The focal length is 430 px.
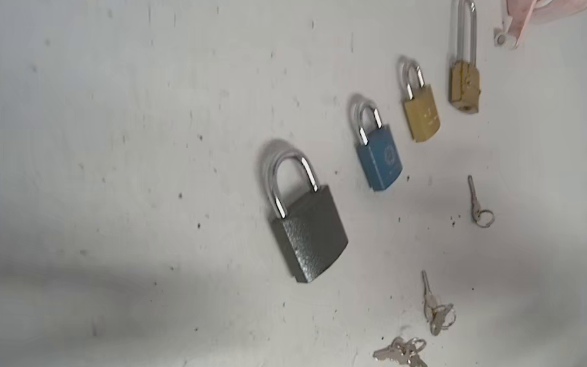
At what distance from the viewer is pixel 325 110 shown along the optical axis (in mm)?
209

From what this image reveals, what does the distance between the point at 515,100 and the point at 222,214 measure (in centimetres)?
33.3

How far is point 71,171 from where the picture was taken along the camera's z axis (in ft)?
0.42

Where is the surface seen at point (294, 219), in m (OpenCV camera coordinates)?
(0.002, 0.015, 0.175)

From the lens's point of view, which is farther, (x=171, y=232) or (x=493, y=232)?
(x=493, y=232)

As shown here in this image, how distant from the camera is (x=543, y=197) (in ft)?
1.46

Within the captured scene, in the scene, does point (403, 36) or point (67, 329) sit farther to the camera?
point (403, 36)

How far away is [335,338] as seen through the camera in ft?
0.66

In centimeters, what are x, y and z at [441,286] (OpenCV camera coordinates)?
(10.0, 6.6, 27.9)

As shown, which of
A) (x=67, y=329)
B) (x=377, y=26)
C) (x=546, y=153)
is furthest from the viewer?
(x=546, y=153)

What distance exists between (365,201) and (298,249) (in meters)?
0.07

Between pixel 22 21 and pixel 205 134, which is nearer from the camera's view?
pixel 22 21

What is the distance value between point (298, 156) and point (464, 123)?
0.18 m

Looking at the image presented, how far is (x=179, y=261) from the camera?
0.488ft

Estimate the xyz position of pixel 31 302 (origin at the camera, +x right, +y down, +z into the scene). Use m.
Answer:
(-0.070, 0.031, 0.117)

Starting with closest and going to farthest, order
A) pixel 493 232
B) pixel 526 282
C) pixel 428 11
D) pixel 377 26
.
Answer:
1. pixel 377 26
2. pixel 428 11
3. pixel 493 232
4. pixel 526 282

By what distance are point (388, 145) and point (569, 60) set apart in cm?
43.3

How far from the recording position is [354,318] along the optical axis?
21.2 cm

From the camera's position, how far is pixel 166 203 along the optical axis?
0.485 feet

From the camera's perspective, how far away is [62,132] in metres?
0.13

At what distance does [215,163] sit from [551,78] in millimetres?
455

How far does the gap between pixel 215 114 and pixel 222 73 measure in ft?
0.05

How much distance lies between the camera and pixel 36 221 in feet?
0.40
